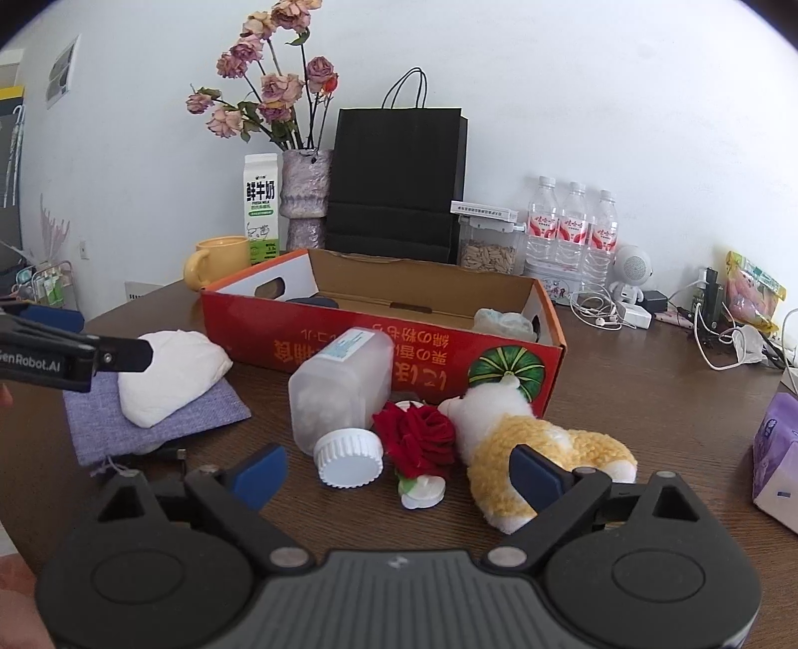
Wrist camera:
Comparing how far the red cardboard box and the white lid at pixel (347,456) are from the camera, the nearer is the white lid.
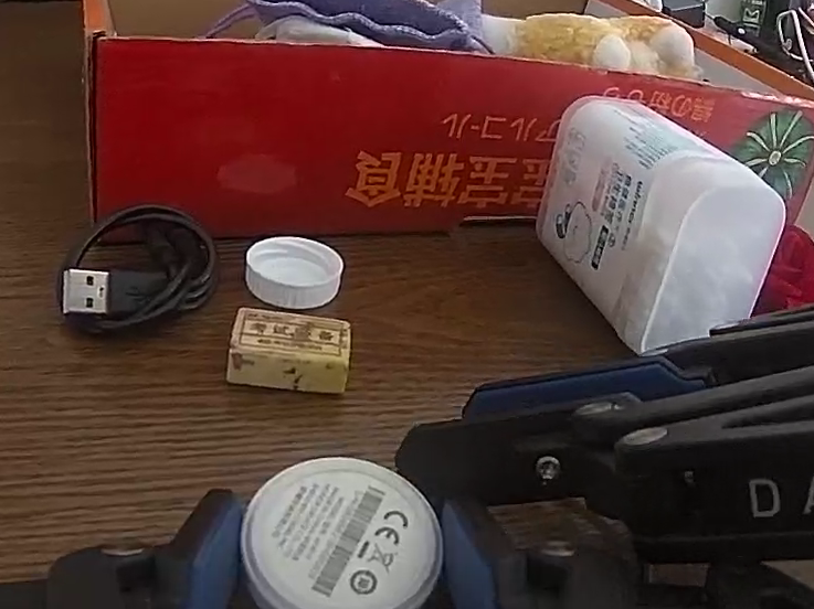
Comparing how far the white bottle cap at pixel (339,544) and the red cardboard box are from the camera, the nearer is the white bottle cap.
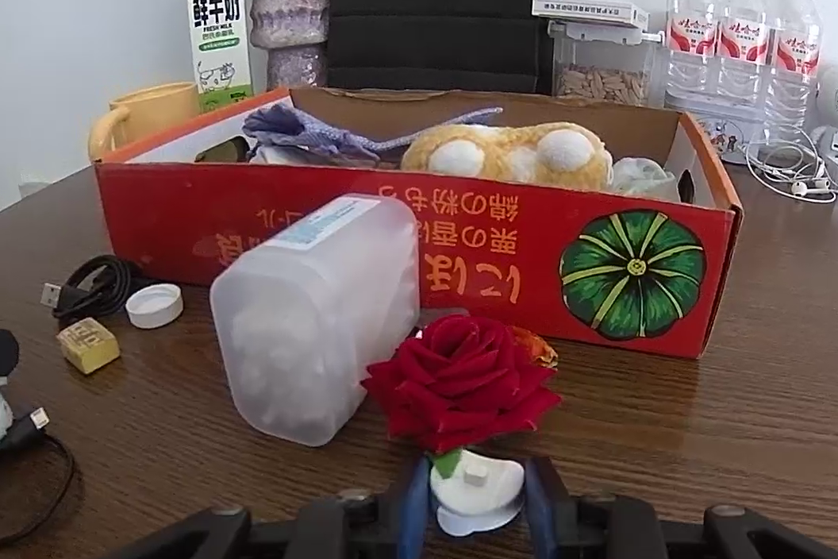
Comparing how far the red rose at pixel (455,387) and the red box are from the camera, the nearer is the red rose.
